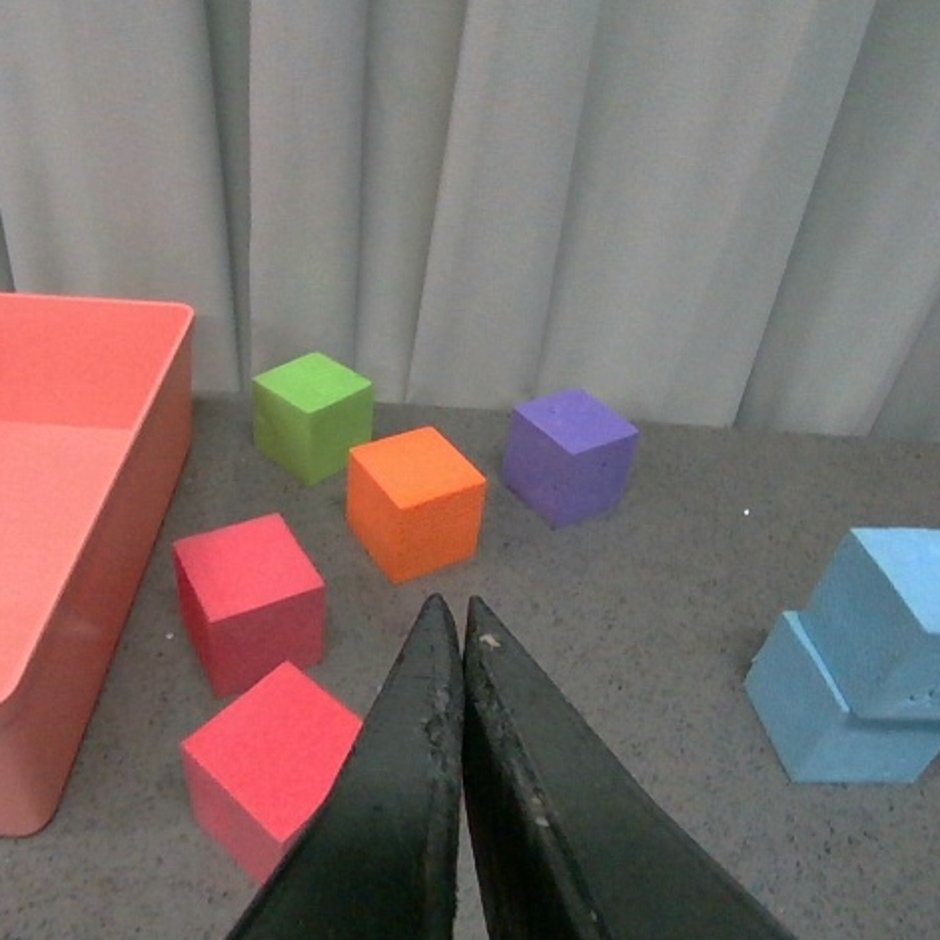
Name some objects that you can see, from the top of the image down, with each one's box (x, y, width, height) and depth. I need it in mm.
1. green cube: [253, 353, 120, 132]; 514 mm
2. purple cube: [503, 389, 136, 140]; 493 mm
3. orange cube: [347, 427, 140, 156]; 443 mm
4. red cube: [174, 513, 151, 184]; 374 mm
5. red cube: [182, 663, 179, 221]; 303 mm

